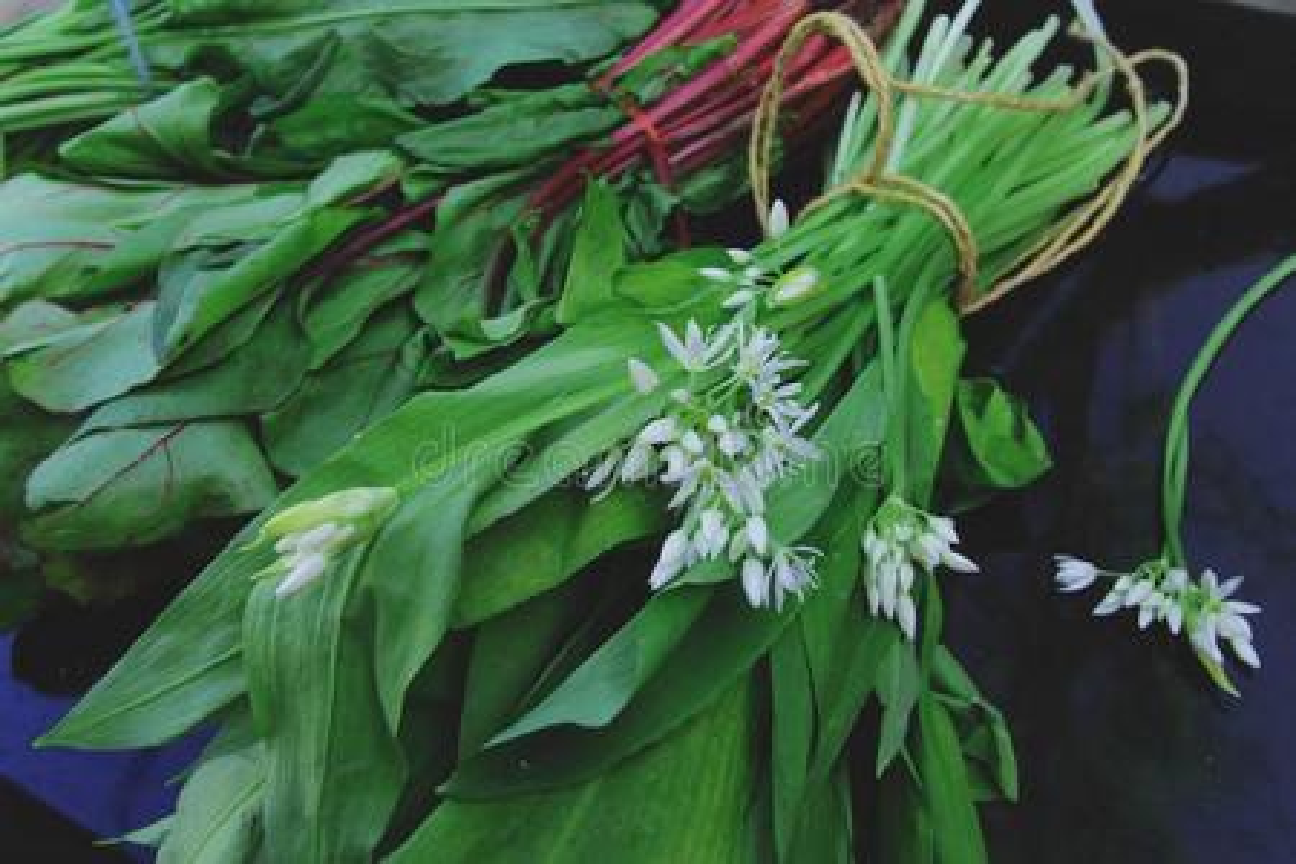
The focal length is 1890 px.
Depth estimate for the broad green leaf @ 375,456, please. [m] 0.441m
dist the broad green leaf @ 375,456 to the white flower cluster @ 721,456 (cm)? 8.1cm
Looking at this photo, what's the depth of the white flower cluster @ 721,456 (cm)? 44.1cm
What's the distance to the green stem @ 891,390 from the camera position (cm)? 49.3cm
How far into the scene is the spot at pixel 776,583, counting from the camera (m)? 0.436m
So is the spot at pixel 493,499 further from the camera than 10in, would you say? yes
